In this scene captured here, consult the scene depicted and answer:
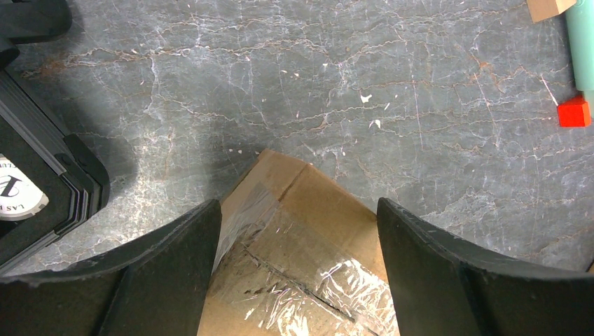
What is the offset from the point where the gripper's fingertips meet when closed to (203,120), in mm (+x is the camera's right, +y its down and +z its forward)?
(-73, -56, 82)

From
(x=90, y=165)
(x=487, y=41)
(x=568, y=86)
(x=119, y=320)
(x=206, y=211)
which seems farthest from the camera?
(x=568, y=86)

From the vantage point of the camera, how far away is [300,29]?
0.24m

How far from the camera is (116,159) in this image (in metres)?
0.22

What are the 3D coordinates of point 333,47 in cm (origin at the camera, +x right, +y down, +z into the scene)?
(2.6, -10.2, 25.3)

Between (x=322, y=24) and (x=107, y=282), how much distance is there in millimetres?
241

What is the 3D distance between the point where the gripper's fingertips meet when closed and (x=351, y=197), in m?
0.03

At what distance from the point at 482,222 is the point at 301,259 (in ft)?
0.88

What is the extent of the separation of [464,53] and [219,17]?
0.23m

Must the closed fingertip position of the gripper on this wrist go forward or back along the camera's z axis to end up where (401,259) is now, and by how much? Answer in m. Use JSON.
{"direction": "back", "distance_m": 0.036}

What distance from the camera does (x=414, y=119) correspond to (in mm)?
283

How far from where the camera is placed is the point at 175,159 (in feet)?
0.75

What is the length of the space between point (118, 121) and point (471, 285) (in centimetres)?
23.3

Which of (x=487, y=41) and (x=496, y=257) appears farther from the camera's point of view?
(x=487, y=41)

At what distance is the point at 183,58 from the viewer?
0.22 m

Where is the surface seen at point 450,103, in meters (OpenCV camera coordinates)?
(0.145, -0.063, 0.293)

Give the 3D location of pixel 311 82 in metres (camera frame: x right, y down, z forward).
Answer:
(0.008, -0.071, 0.251)

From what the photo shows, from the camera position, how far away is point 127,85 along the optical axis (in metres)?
0.21

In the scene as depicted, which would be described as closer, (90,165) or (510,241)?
(90,165)

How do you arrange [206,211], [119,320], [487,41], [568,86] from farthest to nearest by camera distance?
[568,86] > [487,41] > [206,211] > [119,320]

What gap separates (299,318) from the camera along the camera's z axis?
5.45 inches

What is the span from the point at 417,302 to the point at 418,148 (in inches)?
8.44

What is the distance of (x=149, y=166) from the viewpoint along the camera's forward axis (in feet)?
0.74

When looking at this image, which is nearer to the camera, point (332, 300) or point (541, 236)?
point (332, 300)

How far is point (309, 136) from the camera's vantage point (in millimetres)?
257

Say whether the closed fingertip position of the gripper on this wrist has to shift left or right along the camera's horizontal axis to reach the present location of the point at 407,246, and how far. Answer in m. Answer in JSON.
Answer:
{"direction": "right", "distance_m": 0.039}

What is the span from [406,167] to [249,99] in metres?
0.16
